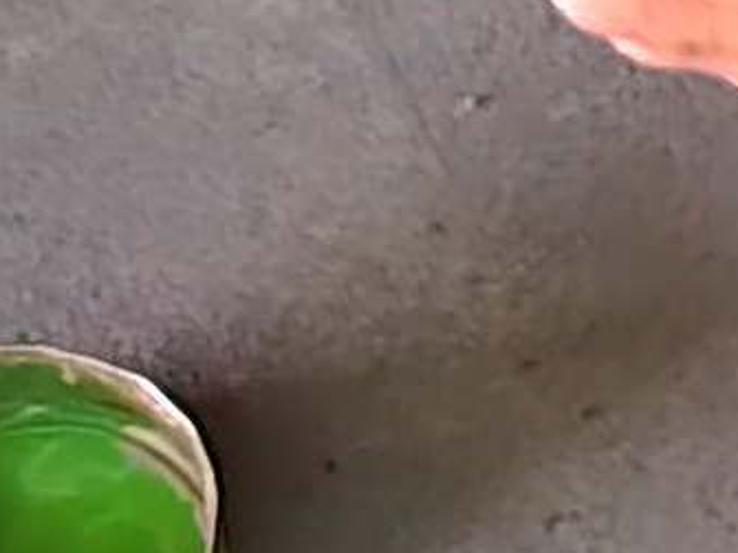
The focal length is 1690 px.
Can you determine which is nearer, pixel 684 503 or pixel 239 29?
pixel 684 503

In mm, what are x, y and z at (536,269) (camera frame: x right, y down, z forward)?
(51, -2, 519)

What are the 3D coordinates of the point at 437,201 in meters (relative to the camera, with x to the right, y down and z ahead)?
(0.021, -0.023, 0.529)

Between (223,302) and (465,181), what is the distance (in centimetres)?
8.6

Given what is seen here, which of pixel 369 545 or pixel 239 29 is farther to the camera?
pixel 239 29

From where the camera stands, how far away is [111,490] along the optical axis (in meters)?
0.493

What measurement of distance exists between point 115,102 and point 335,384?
4.77 inches

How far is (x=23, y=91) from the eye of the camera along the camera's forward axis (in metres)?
0.547

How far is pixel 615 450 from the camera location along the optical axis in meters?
0.491

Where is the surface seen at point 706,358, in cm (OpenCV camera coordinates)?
(10.1, 2.4, 50.7)

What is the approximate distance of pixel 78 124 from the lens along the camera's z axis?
1.775ft

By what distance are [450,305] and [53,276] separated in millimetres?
121

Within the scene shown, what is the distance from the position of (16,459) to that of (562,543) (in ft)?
0.523

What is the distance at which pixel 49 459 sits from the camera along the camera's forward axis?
0.493 meters

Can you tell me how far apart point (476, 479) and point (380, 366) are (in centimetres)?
4.5

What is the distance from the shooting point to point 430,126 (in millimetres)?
540

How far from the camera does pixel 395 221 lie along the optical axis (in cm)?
52.6

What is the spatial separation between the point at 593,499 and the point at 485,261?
0.082 m

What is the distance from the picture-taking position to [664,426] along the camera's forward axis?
19.44 inches

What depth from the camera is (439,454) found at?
0.492m
